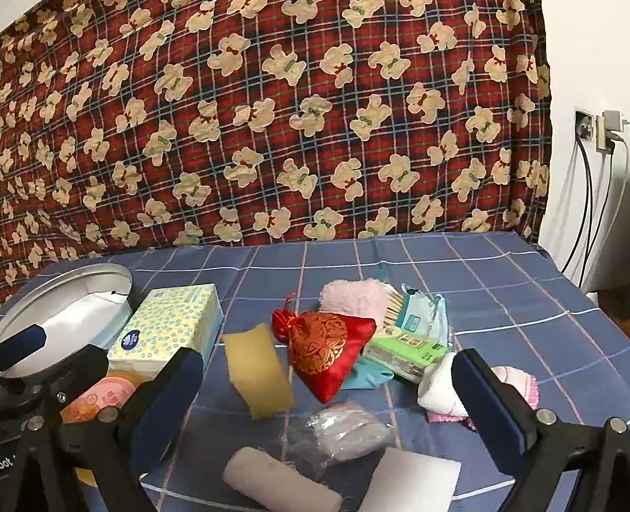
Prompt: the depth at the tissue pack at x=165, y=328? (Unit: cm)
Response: 26.0

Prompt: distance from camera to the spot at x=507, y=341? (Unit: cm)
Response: 27.7

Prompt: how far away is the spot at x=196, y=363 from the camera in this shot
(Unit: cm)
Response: 10.2

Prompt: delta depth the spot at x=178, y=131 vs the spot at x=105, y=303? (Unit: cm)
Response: 7.1

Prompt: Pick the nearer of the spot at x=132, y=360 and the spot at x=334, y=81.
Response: spot at x=132, y=360

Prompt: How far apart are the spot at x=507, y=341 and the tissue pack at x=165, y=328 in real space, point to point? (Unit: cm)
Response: 36.1

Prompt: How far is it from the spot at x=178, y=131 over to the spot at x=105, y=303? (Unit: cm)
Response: 31.5

